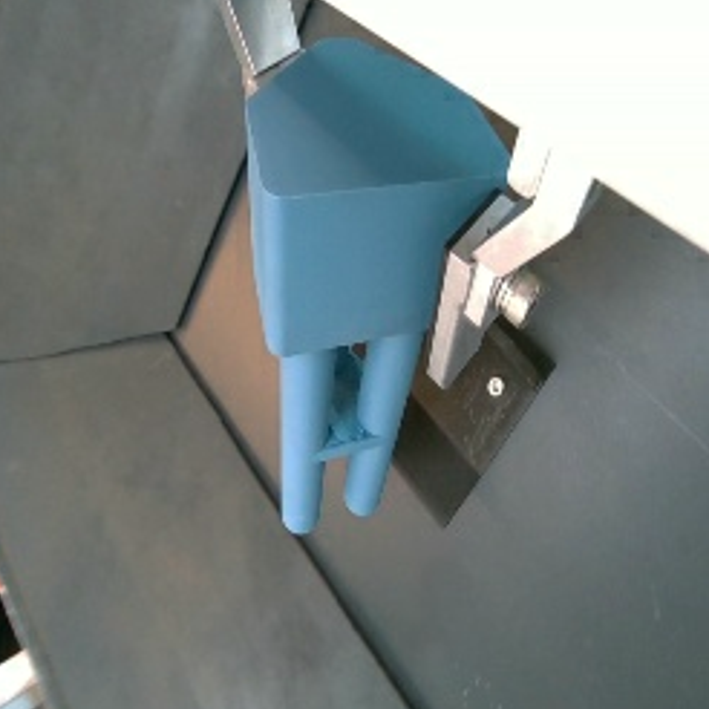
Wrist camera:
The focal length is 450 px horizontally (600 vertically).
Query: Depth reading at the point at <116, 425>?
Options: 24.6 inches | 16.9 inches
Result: 16.9 inches
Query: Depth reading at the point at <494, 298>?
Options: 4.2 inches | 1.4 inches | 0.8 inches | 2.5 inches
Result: 4.2 inches
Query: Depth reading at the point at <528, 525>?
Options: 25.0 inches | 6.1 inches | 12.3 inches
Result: 12.3 inches
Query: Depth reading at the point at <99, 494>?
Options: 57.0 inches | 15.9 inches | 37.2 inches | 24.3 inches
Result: 15.9 inches
